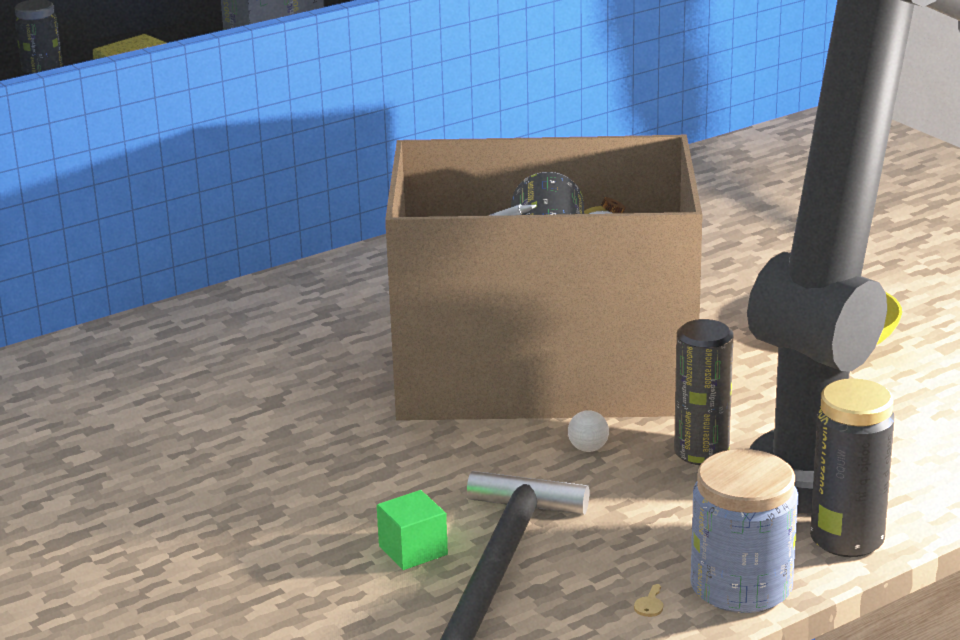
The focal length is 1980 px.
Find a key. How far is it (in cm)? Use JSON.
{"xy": [649, 603], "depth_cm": 168.9}
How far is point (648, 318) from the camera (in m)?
1.925
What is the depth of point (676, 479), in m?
1.870
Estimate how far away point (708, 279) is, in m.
2.245
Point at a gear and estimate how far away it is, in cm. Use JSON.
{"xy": [613, 205], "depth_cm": 203.1}
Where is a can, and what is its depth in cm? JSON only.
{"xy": [703, 389], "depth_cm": 184.8}
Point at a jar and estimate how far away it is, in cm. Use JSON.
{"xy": [852, 467], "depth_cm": 169.9}
